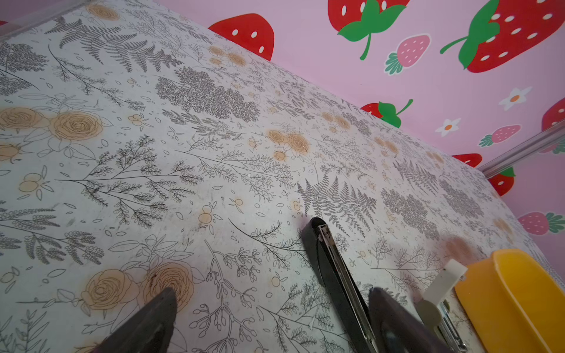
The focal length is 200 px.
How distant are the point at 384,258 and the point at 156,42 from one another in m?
0.479

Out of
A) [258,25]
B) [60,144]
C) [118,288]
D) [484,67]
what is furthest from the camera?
[484,67]

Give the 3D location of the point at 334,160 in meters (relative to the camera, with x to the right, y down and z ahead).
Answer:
(0.109, -0.041, 0.357)

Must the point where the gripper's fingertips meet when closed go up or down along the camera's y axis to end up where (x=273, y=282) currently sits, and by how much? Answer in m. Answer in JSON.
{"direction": "down", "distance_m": 0.041}

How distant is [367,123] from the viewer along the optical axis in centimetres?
51.0

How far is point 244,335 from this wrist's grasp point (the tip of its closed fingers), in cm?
10.2

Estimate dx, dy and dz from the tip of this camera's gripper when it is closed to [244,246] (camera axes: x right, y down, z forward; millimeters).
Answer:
(-31, 10, 113)

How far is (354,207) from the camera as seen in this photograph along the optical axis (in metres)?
0.311

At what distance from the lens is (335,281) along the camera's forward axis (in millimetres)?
202

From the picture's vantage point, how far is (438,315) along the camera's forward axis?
234 mm

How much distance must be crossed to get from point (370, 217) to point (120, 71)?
411 millimetres

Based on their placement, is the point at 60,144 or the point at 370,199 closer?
the point at 60,144

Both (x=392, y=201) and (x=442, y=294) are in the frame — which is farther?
(x=392, y=201)

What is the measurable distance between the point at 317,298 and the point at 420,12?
0.571m

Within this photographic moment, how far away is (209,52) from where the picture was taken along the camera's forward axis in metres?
0.380

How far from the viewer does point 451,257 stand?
1.134 ft

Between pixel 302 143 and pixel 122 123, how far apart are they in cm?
25.3

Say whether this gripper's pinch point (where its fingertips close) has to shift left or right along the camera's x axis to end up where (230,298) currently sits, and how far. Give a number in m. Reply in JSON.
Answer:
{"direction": "left", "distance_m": 0.039}

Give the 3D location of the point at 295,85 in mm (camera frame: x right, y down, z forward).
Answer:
(47, -216, 457)

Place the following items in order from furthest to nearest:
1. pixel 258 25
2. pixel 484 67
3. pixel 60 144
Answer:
pixel 484 67 > pixel 258 25 > pixel 60 144

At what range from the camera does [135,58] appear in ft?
0.950

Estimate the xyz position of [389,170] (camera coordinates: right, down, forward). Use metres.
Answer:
(0.245, -0.029, 0.422)

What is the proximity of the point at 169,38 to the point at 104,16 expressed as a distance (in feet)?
0.299

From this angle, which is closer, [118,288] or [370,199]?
[118,288]

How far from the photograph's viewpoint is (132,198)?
18.8 centimetres

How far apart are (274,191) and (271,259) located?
83 millimetres

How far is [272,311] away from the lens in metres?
0.185
